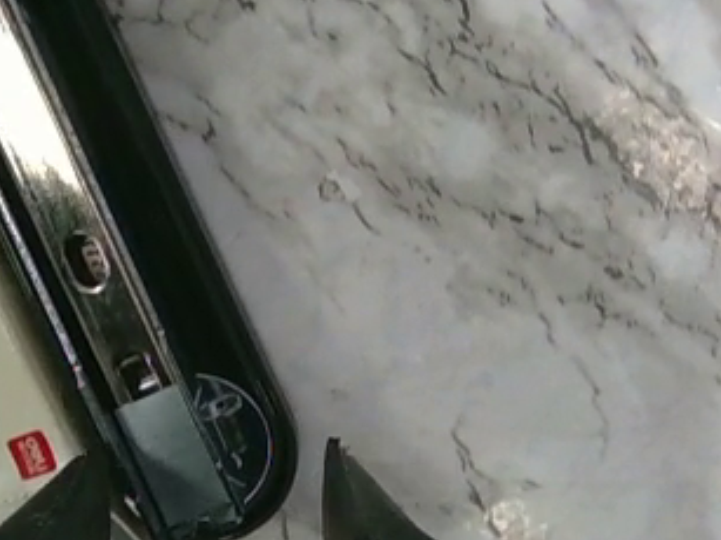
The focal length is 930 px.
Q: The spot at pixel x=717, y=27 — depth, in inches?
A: 6.2
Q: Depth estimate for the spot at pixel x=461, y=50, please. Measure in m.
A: 0.161
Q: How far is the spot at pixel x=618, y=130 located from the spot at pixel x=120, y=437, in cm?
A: 9.9
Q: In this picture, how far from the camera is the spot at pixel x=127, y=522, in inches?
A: 6.4
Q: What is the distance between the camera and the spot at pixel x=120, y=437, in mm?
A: 157
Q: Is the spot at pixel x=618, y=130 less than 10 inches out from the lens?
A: yes
